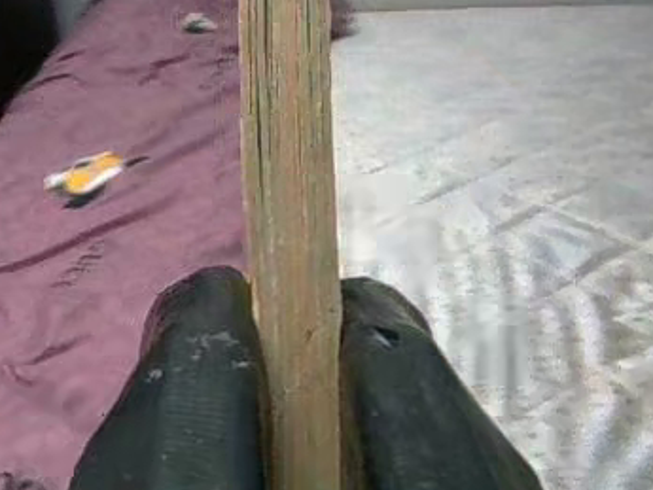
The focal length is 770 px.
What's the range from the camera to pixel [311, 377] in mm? 76 millimetres from the camera.
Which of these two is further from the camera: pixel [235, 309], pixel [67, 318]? My answer is pixel [67, 318].
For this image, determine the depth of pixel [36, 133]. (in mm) 996 millimetres from the camera.
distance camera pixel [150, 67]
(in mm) It's about 1137 millimetres away.
